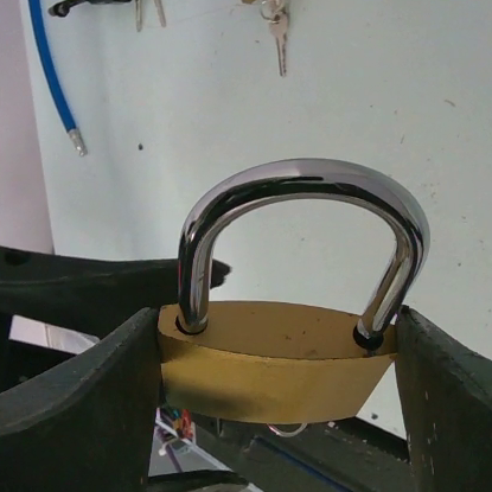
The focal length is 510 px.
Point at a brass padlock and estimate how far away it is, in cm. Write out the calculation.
Pixel: (283, 364)
Endpoints: (179, 262), (393, 319)
Size in pixels = √((393 − 179)² + (319 − 262)²) = 221 px
Actual size ≈ 5.5 cm
Distance from the camera = focal length × actual size ÷ size in pixels = 510 × 5.5 ÷ 221 = 12.7 cm
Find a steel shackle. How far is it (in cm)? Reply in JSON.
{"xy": [298, 179], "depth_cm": 10.1}
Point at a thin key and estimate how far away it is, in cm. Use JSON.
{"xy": [280, 23], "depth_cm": 36.2}
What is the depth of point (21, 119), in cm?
69.8
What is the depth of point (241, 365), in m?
0.12
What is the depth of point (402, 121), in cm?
32.1
